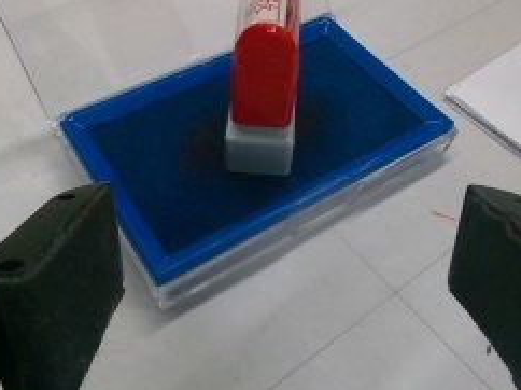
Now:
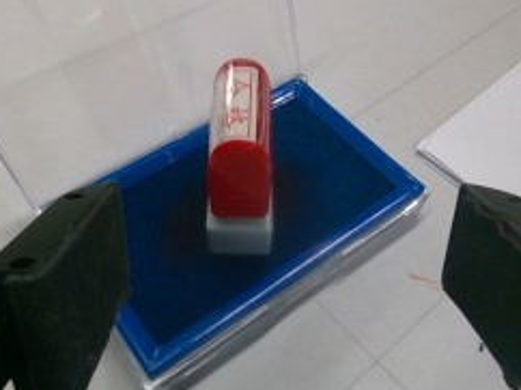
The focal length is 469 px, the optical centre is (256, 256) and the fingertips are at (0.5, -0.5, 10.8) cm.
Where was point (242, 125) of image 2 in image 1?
[271, 12]
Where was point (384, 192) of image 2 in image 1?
[411, 126]
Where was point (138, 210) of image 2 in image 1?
[155, 127]
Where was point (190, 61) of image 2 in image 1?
out of view
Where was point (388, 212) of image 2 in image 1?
[414, 146]
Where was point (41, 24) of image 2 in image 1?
out of view
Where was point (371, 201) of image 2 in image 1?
[397, 133]
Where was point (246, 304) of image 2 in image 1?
[262, 221]
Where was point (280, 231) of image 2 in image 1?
[301, 156]
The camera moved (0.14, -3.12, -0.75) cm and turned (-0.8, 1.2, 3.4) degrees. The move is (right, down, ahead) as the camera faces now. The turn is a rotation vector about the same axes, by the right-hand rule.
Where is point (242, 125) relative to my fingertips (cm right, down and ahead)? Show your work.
In image 1: (271, 12)
Lens distortion: small
Corrected for the turn = (271, 12) rotated by (0.8, -1.2, -3.4) degrees = (246, 3)
Parallax in y = 3 - 125 = -122 px
Pixels from centre = 3 - 256 = -253 px
Depth = (focal length * move down - pixels from centre * move ahead) / parallax = (469 * (-3.12) - (-253) * (-0.75)) / (-122) = (-1463.28 - 189.75) / (-122) = -1653.03 / (-122) = 13.5 cm
Right of the camera = (x - centre x) * depth / focal length = (242 - 256) * 13.5 / 469 = -0.4 cm
Down from the camera = (y - centre y) * depth / focal length = (125 - 256) * 13.5 / 469 = -3.8 cm
Offset = (right, down, depth) - fingertips = (-0.4, -3.8, 13.5) - (0.5, -0.5, 10.8) = (-0.9, -3.3, 2.7) cm
If I closed now, would that point be between the fingertips? no
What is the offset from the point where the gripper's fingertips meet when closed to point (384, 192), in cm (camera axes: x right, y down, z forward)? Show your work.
In image 1: (411, 126)
Lens distortion: small
Corrected for the turn = (411, 126) rotated by (0.8, -1.2, -3.4) degrees = (393, 111)
Parallax in y = 111 - 192 = -81 px
Pixels from centre = 111 - 256 = -145 px
Depth = (focal length * move down - pixels from centre * move ahead) / parallax = (469 * (-3.12) - (-145) * (-0.75)) / (-81) = (-1463.28 - 108.75) / (-81) = -1572.03 / (-81) = 19.4 cm
Right of the camera = (x - centre x) * depth / focal length = (384 - 256) * 19.4 / 469 = 5.3 cm
Down from the camera = (y - centre y) * depth / focal length = (192 - 256) * 19.4 / 469 = -2.6 cm
Offset = (right, down, depth) - fingertips = (5.3, -2.6, 19.4) - (0.5, -0.5, 10.8) = (4.8, -2.1, 8.6) cm
If I closed now, would that point be between the fingertips? no
